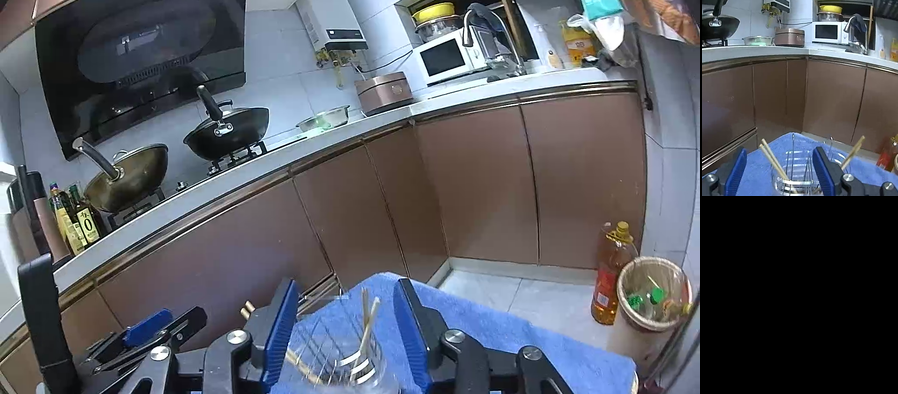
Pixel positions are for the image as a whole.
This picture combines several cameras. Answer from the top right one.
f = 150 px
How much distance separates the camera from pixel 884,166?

827 millimeters

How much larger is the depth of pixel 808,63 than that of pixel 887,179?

760 millimeters

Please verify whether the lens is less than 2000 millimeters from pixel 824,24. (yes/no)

yes

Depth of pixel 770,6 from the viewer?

1267 millimeters

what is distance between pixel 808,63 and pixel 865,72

431 millimeters

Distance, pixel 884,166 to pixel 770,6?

1726 millimeters

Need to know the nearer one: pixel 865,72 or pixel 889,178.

pixel 889,178

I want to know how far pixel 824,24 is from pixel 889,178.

1521 millimeters

